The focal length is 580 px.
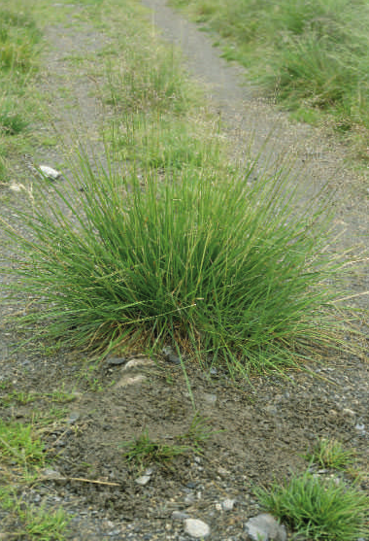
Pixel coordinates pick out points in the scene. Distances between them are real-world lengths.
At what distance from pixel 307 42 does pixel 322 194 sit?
10.5 feet

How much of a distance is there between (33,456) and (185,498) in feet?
1.95

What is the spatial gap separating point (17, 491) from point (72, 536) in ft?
0.90

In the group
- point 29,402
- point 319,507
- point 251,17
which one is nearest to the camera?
point 319,507

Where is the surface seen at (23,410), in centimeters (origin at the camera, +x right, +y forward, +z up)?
(-66, 242, -58)

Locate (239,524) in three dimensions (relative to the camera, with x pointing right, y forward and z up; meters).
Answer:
(0.19, 2.02, -0.89)

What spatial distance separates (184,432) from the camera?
2.35 m

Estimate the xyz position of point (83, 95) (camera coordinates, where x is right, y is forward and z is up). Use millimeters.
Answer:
(-1179, 6774, 2033)

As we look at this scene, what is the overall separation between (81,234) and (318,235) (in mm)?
1320

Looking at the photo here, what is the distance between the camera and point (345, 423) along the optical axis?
2.53 meters

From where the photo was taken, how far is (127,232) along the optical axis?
282 cm

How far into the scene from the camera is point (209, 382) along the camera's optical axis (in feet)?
8.73

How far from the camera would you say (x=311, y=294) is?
9.73 feet

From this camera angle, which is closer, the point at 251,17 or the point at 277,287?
the point at 277,287

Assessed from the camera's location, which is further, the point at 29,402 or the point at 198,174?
the point at 198,174

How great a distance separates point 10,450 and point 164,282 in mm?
1032

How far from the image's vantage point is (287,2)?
8.14m

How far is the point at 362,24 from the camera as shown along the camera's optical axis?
6446mm

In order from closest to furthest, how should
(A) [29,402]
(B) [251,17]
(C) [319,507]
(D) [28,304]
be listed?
(C) [319,507], (A) [29,402], (D) [28,304], (B) [251,17]

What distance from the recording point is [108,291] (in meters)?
2.84

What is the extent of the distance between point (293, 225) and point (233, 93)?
4573 mm

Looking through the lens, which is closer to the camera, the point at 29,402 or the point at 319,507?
the point at 319,507

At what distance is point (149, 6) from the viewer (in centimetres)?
1204
